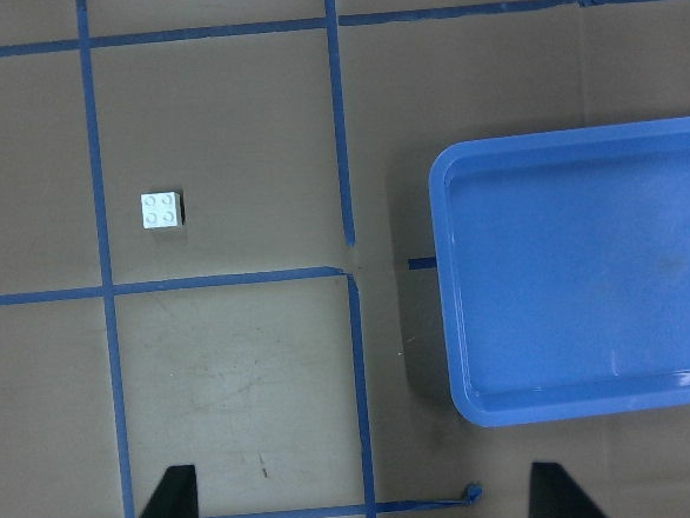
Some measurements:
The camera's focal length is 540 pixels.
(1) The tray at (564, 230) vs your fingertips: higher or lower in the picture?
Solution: Higher
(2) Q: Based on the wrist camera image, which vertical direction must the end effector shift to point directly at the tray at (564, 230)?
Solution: Up
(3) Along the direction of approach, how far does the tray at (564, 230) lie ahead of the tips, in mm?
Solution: 378 mm
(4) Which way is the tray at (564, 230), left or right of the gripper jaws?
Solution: Right
